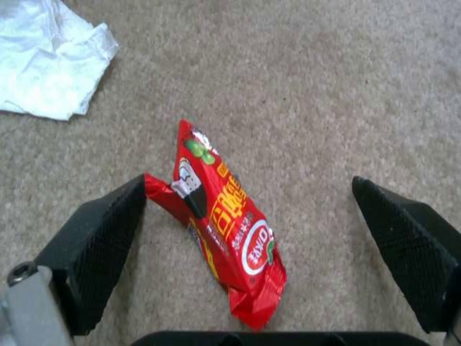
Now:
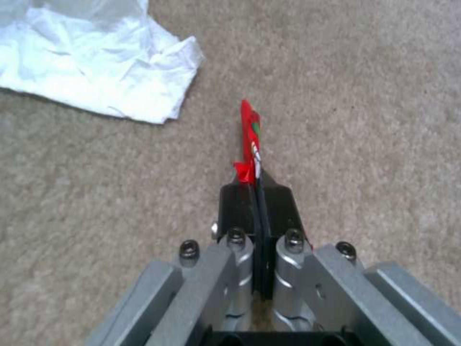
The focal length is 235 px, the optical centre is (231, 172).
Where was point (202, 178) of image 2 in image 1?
[107, 178]
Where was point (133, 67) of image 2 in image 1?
[36, 57]
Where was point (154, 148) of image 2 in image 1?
[57, 146]
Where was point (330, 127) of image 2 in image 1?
[256, 120]
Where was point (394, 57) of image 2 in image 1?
[337, 44]
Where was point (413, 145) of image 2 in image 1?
[347, 139]
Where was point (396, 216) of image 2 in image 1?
[320, 217]
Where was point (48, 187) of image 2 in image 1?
out of view
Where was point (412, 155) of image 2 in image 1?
[345, 150]
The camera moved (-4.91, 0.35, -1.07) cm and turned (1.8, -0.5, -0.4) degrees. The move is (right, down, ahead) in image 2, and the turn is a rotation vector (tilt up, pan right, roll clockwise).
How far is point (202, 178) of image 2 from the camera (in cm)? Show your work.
Match in image 1: (107, 178)
Lens distortion: small
Without the rotation = (107, 178) rotated by (-1.8, 0.5, 0.4) degrees = (109, 184)
Shift in x = 109 − 202 = -93 px
Pixels from centre = 109 − 231 = -122 px
Depth = (focal length × move right − pixels from centre × move ahead) / shift = (235 × (-4.91) − (-122) × (-1.07)) / (-93) = (-1153.85 − 130.54) / (-93) = -1284.39 / (-93) = 13.8 cm
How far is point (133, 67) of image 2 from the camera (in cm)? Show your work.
Match in image 1: (36, 57)
Lens distortion: small, but non-square pixels can throw off triangulation
Depth by eye ≈ 14.6 cm
